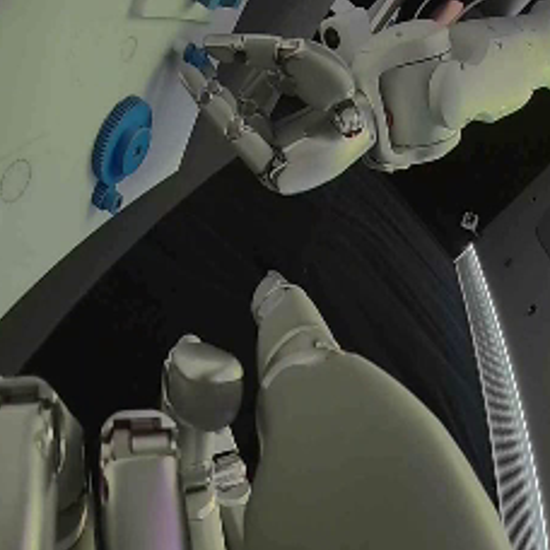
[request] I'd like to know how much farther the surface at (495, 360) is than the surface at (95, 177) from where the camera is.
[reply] Roughly 1934 millimetres.
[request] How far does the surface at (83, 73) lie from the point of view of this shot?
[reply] Roughly 177 millimetres.
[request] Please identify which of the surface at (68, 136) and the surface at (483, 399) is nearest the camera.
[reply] The surface at (68, 136).
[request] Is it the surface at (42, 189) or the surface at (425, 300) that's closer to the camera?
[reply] The surface at (42, 189).
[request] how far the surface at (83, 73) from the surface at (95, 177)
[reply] Roughly 89 millimetres.
